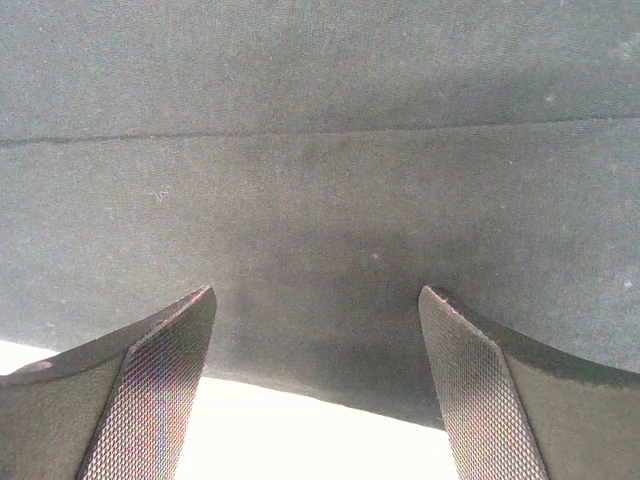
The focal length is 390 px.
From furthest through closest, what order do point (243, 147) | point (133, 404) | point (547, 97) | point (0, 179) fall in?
point (0, 179) > point (243, 147) > point (547, 97) > point (133, 404)

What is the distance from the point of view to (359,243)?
15.3 centimetres

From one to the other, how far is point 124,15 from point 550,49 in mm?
152

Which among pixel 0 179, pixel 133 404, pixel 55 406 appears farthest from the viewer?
pixel 0 179

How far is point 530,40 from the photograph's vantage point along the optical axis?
118 millimetres

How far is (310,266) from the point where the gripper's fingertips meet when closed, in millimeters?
16

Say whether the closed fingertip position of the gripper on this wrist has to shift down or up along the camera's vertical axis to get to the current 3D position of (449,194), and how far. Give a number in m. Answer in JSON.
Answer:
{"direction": "up", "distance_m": 0.037}

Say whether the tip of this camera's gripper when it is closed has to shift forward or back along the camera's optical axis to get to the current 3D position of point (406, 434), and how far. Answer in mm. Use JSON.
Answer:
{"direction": "forward", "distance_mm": 25}

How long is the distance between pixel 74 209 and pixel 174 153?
0.07 metres

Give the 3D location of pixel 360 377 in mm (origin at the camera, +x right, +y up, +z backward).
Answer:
(17, -58, -171)

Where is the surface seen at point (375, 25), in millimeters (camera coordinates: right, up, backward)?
(18, 72, -128)

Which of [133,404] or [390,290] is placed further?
[390,290]

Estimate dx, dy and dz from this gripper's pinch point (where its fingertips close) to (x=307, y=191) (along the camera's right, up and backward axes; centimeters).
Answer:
(-0.4, 4.0, -0.3)

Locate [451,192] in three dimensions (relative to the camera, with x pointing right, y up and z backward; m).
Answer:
(0.046, 0.018, -0.138)

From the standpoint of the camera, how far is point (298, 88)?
141mm

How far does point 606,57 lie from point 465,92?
40 mm

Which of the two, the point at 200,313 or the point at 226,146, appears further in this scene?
the point at 226,146

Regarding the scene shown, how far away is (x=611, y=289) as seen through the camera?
0.435ft

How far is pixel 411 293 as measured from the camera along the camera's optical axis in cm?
15.2

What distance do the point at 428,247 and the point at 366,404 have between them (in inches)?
3.09

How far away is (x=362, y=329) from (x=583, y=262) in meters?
0.08

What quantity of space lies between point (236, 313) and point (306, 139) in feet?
0.28

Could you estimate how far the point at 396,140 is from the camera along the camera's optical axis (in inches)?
5.43

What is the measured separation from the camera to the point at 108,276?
0.19 m

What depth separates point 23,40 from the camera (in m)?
0.17

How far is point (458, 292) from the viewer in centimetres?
14.7
